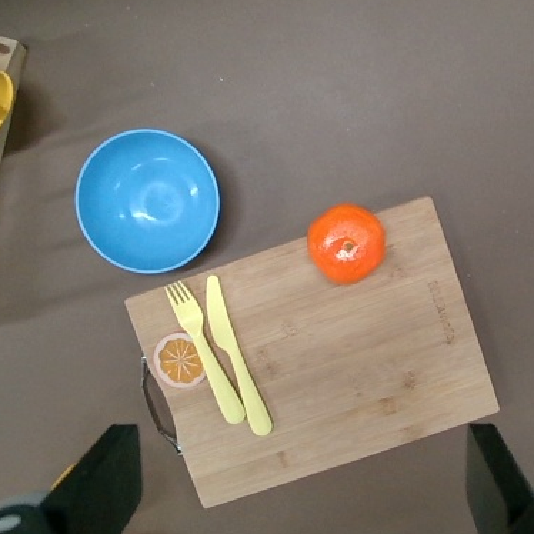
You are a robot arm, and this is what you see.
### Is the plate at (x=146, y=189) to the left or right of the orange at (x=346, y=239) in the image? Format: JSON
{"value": "left"}

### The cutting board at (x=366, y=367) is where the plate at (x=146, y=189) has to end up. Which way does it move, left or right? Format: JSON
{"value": "right"}

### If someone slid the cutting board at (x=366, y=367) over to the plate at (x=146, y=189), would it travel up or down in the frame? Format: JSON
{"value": "up"}

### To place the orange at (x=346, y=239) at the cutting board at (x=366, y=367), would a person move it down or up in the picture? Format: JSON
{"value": "down"}

